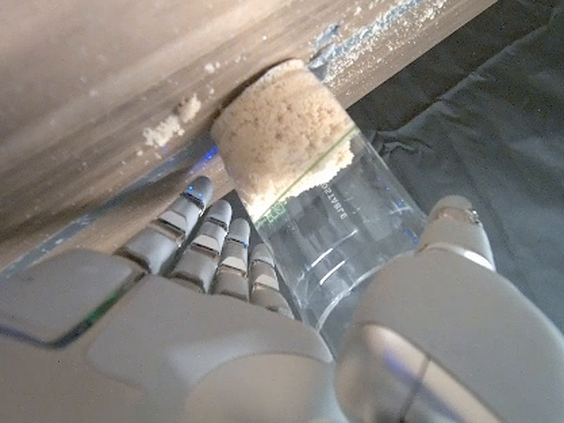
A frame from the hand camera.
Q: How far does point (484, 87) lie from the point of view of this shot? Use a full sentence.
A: The depth at point (484, 87) is 53.9 centimeters.
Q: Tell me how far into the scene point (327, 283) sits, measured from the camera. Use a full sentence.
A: In this image, the depth of point (327, 283) is roughly 11.4 centimeters.
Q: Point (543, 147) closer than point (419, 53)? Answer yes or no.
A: no
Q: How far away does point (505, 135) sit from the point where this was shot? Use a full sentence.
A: Measured from the camera, point (505, 135) is 53.7 centimeters away.
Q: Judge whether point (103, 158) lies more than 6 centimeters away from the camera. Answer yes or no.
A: yes
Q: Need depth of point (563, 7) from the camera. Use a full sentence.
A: In this image, the depth of point (563, 7) is roughly 59.0 centimeters.
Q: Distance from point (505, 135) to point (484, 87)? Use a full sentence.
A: Taking depth into account, point (484, 87) and point (505, 135) are 8.5 centimeters apart.
